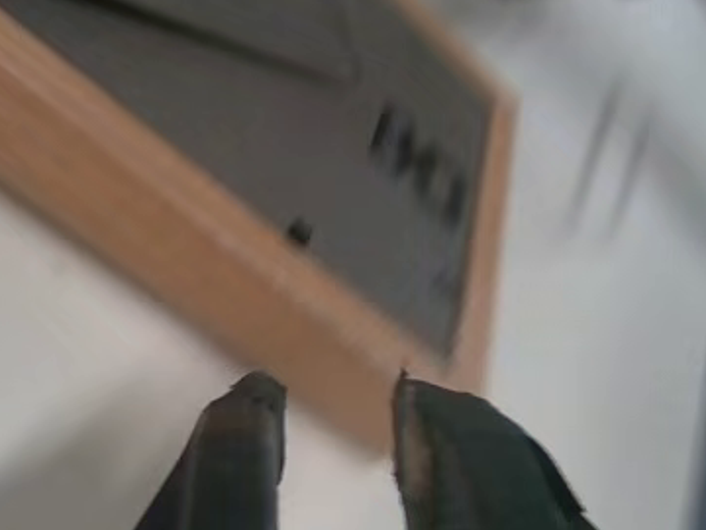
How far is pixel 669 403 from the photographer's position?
0.877 feet

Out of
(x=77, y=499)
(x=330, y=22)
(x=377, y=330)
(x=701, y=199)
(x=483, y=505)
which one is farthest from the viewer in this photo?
(x=701, y=199)

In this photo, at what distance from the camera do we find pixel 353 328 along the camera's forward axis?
0.141 m

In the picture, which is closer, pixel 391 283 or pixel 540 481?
pixel 540 481

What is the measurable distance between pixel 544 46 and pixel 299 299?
0.227 meters

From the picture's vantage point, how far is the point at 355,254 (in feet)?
0.503

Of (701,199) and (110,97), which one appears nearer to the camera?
(110,97)

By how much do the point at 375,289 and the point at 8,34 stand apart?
78 mm

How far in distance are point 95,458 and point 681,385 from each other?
22.6 centimetres

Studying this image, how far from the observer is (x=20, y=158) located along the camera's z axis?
123 millimetres

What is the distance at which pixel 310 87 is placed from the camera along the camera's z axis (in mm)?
172

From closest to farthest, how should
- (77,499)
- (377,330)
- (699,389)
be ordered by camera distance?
(77,499), (377,330), (699,389)

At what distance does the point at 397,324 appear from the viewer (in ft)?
0.494

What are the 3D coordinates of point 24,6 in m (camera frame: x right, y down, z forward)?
(-0.053, -0.041, 0.123)

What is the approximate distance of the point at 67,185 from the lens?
0.125 metres

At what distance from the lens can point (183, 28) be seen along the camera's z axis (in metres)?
0.148

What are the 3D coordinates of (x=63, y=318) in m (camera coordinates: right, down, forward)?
(-0.048, 0.009, 0.124)

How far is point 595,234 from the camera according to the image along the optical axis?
0.927 feet

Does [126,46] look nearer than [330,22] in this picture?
Yes

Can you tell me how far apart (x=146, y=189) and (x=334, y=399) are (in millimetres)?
54

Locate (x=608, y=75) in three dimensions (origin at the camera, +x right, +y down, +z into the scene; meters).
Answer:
(0.112, -0.083, 0.362)

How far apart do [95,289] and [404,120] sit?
0.312 ft

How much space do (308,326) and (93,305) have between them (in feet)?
0.124
